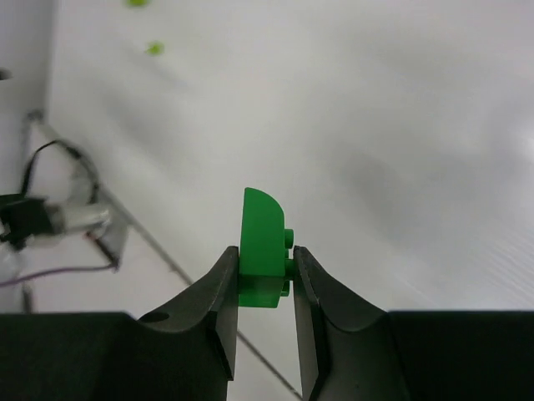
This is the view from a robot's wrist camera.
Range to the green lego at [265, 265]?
About 13.4 cm from the camera.
